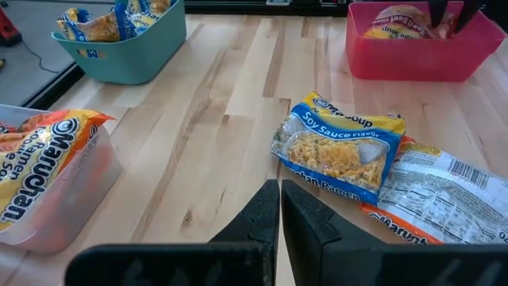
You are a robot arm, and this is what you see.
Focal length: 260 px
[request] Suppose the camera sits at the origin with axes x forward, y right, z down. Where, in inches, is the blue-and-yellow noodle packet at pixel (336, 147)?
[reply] [9.9, 3.1, 0.1]
